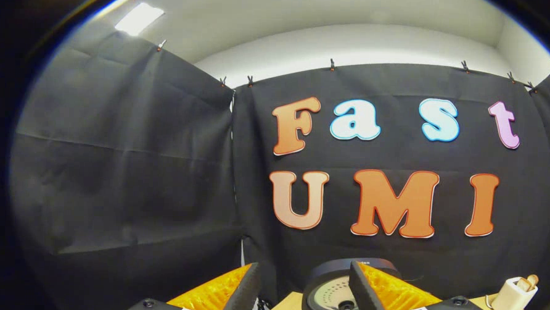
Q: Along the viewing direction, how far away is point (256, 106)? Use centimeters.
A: About 117.0cm
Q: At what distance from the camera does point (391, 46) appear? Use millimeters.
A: About 861mm
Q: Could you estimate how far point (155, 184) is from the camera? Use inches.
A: About 26.9in
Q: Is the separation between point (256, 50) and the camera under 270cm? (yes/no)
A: Yes
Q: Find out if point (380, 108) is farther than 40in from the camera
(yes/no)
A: No
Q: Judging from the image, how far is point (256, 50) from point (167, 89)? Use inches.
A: About 34.8in
